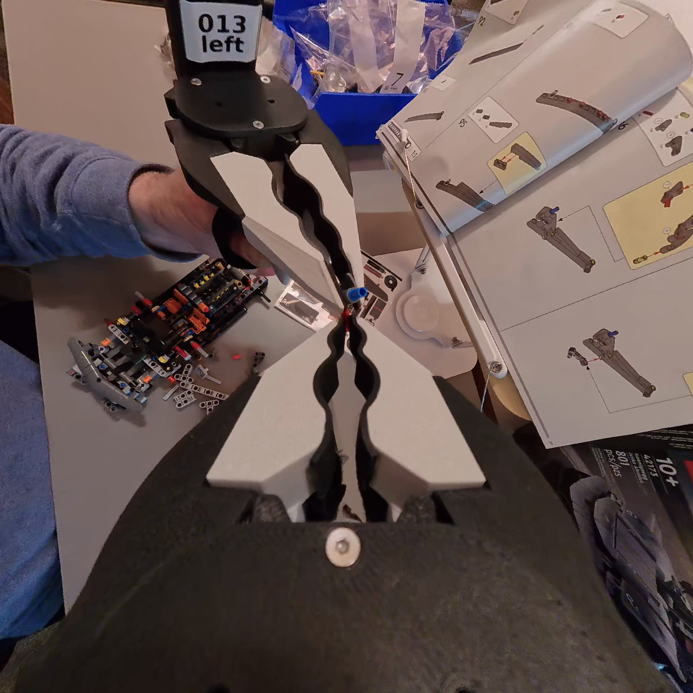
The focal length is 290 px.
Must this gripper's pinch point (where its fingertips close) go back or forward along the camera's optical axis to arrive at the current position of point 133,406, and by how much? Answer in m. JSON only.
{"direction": "forward", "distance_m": 0.181}

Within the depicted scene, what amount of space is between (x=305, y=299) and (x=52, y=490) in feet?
1.227

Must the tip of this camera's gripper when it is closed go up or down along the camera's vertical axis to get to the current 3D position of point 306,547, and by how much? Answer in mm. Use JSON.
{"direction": "down", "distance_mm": 49}

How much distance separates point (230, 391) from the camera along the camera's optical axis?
394mm

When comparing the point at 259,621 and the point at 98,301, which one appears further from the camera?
the point at 98,301

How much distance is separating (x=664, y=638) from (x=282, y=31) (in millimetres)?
958

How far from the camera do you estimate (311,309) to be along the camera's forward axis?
1.448 ft

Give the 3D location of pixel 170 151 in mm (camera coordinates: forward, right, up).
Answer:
(435, -263, 291)

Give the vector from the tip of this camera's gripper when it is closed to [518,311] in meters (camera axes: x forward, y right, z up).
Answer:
(0.134, 0.169, 0.020)

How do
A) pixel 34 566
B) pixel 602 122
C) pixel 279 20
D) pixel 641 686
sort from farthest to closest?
pixel 279 20
pixel 34 566
pixel 602 122
pixel 641 686

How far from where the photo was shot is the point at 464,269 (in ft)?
0.982

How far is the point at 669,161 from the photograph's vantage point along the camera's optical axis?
225mm

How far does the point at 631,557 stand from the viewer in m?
0.351

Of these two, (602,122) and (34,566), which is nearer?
(602,122)

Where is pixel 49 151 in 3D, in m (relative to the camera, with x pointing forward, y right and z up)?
(0.243, -0.248, 0.163)

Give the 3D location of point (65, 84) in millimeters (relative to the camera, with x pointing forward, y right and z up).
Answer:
(415, -402, 374)

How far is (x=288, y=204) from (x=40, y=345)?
38.5 cm

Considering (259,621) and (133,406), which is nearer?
(259,621)

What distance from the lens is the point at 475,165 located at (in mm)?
268

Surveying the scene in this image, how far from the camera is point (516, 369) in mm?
298

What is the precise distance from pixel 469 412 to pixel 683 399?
0.303m

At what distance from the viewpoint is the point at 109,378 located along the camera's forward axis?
1.138 ft

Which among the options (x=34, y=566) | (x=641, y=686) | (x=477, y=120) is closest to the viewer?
(x=641, y=686)

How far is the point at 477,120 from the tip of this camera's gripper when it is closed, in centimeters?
26.4

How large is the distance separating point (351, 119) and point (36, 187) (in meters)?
0.409

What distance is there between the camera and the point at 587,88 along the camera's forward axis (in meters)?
0.227

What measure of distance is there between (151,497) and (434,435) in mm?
65
